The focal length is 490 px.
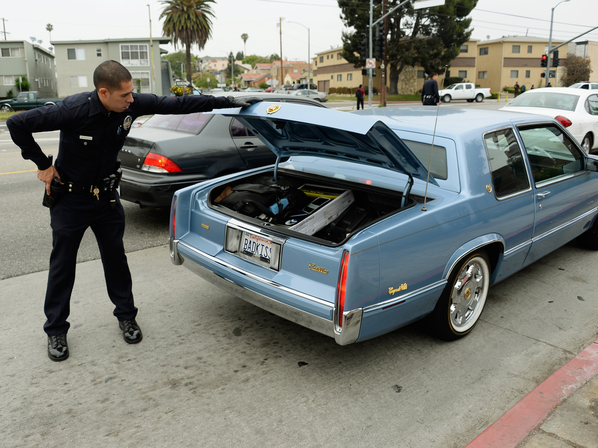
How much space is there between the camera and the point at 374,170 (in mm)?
3768

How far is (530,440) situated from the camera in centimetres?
250

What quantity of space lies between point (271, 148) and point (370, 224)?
1.57 meters

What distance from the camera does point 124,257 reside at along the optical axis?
11.5ft

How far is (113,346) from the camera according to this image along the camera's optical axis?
3428mm

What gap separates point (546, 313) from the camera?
13.1 feet

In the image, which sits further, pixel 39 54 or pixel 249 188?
pixel 39 54

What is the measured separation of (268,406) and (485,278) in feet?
6.08

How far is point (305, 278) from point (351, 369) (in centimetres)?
75

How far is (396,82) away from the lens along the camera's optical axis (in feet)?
165

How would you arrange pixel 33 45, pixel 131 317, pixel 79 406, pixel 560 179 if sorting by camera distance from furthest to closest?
pixel 33 45 > pixel 560 179 > pixel 131 317 > pixel 79 406

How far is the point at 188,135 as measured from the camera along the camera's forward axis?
6.04 m

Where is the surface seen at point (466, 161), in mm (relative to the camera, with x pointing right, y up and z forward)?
(1151, 429, 3385)

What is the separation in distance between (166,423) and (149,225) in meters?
4.03

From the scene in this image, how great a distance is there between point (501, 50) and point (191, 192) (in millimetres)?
67423

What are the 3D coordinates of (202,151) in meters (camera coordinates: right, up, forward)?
(-1.16, 0.87, 5.93)

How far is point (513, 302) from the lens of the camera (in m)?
4.21

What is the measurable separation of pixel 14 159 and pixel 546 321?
11.5m

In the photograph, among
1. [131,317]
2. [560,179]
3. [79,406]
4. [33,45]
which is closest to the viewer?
[79,406]

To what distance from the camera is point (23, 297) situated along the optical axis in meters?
4.17

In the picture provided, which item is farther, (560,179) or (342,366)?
(560,179)

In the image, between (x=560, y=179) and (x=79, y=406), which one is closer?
(x=79, y=406)

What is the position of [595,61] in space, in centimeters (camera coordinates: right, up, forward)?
(3962, 2175, 6569)
